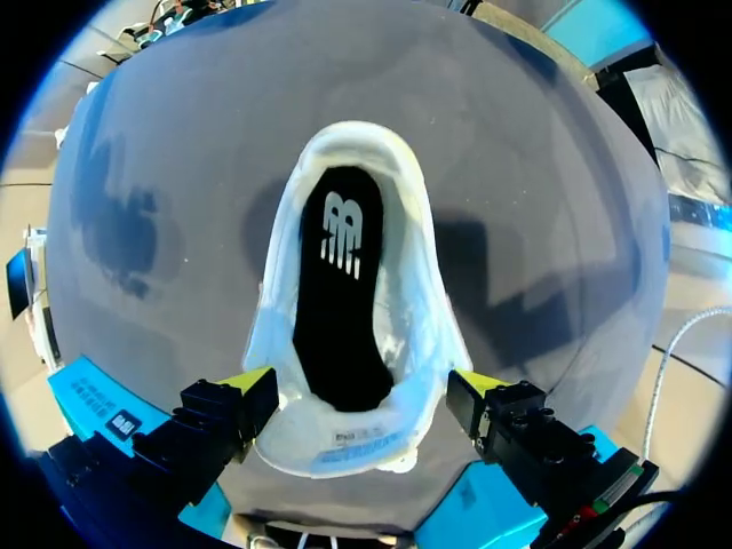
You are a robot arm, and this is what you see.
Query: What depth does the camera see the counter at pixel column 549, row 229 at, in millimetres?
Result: 205 millimetres from the camera.
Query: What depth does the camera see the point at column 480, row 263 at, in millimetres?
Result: Looks like 209 millimetres.
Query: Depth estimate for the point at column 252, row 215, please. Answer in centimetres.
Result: 19.7 centimetres from the camera.
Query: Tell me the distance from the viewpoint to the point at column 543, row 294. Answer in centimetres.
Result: Looks like 21.7 centimetres.
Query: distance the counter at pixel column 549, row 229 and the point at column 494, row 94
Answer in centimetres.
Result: My estimate is 16.3 centimetres.
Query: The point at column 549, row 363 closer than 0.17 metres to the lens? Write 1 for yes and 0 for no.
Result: 0
